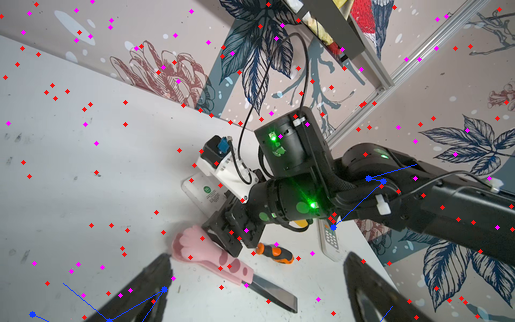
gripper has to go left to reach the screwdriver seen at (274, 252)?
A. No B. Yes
A. No

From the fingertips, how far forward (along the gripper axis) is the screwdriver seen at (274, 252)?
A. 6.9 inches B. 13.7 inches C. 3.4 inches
A. 6.9 inches

